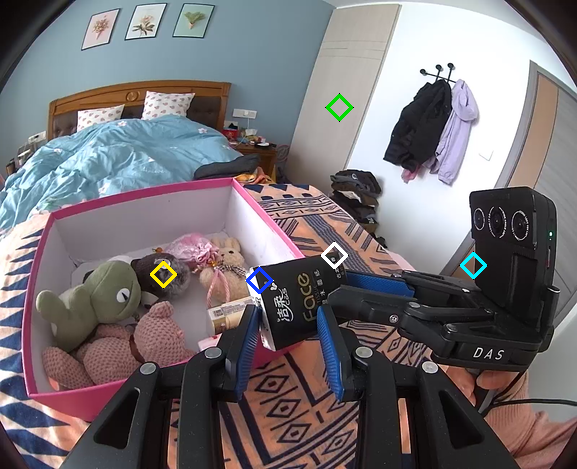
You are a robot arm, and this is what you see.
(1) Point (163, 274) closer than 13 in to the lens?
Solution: yes
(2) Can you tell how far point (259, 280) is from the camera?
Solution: approx. 4.5 in
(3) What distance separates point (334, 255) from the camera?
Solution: approx. 5.4 in
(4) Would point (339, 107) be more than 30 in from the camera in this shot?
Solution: yes
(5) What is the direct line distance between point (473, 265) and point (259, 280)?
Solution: approx. 59.7 in
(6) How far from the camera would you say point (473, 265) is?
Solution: approx. 41.6 in
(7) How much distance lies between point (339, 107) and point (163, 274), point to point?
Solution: approx. 81.4 in
